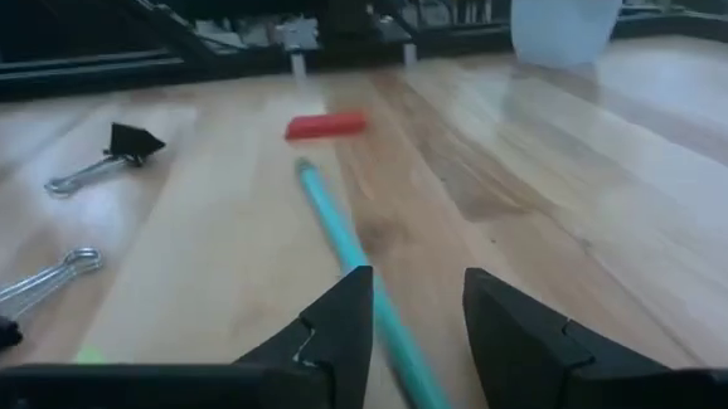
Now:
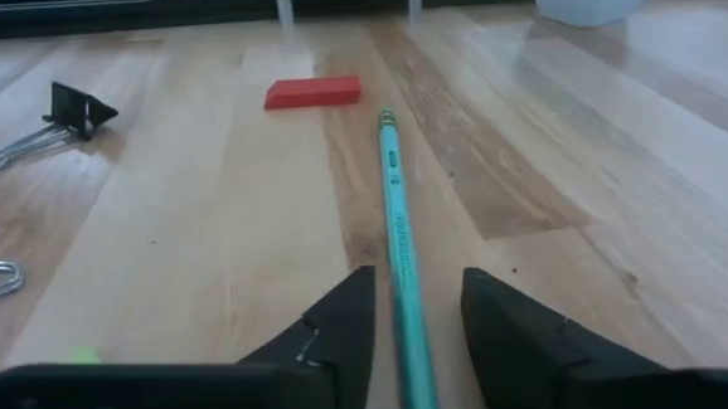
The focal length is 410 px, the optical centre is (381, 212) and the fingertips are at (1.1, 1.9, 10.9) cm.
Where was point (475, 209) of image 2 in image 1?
[461, 202]
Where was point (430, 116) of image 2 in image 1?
[425, 140]
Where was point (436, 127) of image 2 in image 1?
[431, 148]
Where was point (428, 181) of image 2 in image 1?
[425, 187]
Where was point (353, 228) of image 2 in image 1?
[365, 224]
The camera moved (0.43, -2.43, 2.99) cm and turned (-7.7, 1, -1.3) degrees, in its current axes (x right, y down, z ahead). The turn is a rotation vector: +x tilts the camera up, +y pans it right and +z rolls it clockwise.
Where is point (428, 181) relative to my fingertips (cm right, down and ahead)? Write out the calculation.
Match in image 1: (425, 187)
Lens distortion: small
Corrected for the turn = (425, 187) rotated by (7.7, -1, 1.3) degrees = (420, 132)
Parallax in y = 132 - 181 = -49 px
Pixels from centre = 132 - 212 = -80 px
Depth = (focal length * move down - pixels from centre * move ahead) / parallax = (410 * (-2.43) - (-80) * 2.99) / (-49) = (-996.3 - (-239.2)) / (-49) = -757.1 / (-49) = 15.5 cm
Right of the camera = (x - centre x) * depth / focal length = (428 - 381) * 15.5 / 410 = 1.8 cm
Down from the camera = (y - centre y) * depth / focal length = (181 - 212) * 15.5 / 410 = -1.2 cm
Offset = (right, down, depth) - fingertips = (1.8, -1.2, 15.5) - (1.1, 1.9, 10.9) = (0.7, -3.1, 4.6) cm
Between the fingers? no
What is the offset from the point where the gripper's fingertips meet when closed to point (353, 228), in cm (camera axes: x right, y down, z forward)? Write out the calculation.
Match in image 1: (365, 224)
Lens distortion: small
Corrected for the turn = (365, 224) rotated by (7.7, -1, 1.3) degrees = (358, 168)
Parallax in y = 168 - 228 = -60 px
Pixels from centre = 168 - 212 = -44 px
Depth = (focal length * move down - pixels from centre * move ahead) / parallax = (410 * (-2.43) - (-44) * 2.99) / (-60) = (-996.3 - (-131.56)) / (-60) = -864.74 / (-60) = 14.4 cm
Right of the camera = (x - centre x) * depth / focal length = (353 - 381) * 14.4 / 410 = -1.0 cm
Down from the camera = (y - centre y) * depth / focal length = (228 - 212) * 14.4 / 410 = 0.6 cm
Offset = (right, down, depth) - fingertips = (-1.0, 0.6, 14.4) - (1.1, 1.9, 10.9) = (-2.1, -1.3, 3.5) cm
Between the fingers? no
